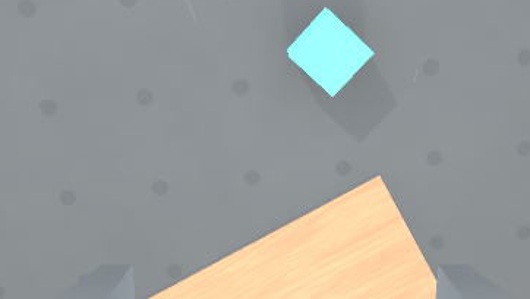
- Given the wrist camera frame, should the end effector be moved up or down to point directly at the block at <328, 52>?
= up
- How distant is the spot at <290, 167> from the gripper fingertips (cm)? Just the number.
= 21.7
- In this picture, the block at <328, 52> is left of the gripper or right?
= right
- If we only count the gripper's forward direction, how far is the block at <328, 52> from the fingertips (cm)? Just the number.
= 18.5
